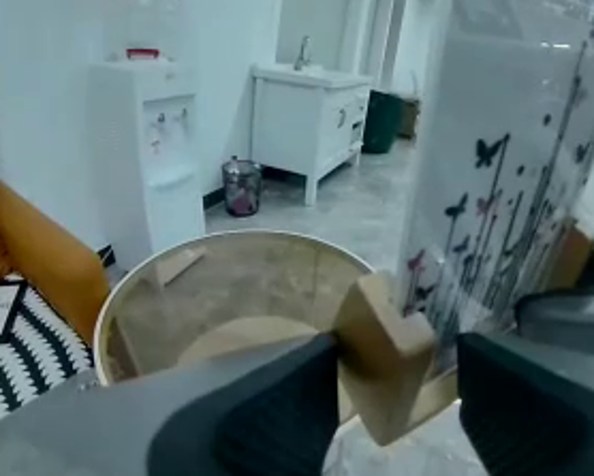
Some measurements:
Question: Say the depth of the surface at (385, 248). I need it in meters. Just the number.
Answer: 1.61

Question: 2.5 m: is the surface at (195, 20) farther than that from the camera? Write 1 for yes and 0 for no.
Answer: 0

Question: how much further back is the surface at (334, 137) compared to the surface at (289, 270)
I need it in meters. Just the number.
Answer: 1.04

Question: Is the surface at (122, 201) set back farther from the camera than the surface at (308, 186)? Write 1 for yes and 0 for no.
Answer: 0

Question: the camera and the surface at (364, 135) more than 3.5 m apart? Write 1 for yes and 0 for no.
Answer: 0

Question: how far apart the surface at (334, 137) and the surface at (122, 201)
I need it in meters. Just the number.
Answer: 1.26

